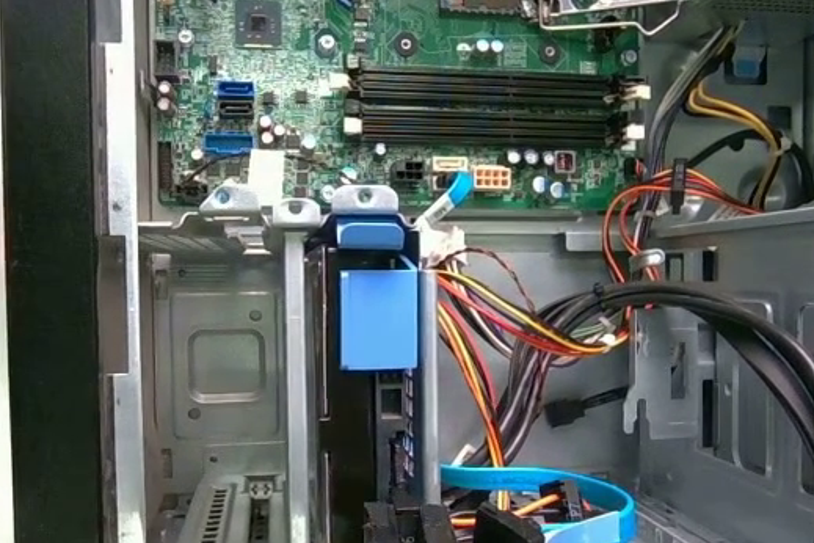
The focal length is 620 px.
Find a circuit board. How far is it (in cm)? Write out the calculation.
Pixel: (254, 10)
Opposite edges: (156, 59), (634, 59)
Span in pixels = 634 − 156 = 478 px
Real span ≈ 24.2 cm
Distance from the camera = focal length × real span / span in pixels = 620 × 24.2 / 478 = 31.4 cm
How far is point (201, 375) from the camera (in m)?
0.311
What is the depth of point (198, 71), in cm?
29.4
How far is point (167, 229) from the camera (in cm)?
16.8
